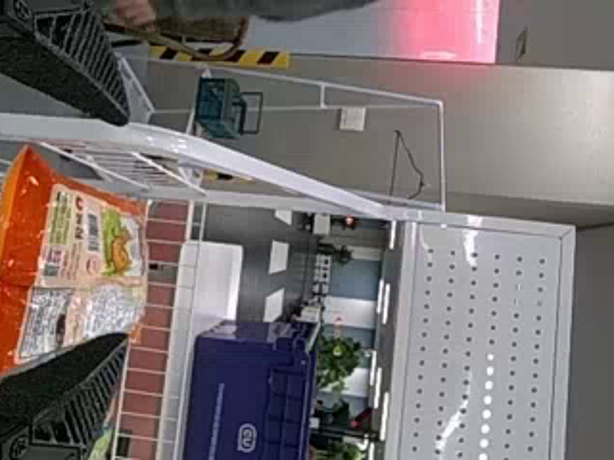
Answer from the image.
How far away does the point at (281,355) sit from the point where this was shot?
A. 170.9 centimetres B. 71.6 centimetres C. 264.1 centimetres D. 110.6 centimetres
D. 110.6 centimetres
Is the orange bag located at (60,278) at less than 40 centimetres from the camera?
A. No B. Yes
B. Yes
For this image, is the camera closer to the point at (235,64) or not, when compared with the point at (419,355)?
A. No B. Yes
A. No
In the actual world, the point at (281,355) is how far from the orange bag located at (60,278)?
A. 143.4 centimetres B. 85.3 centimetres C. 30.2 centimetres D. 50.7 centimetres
B. 85.3 centimetres
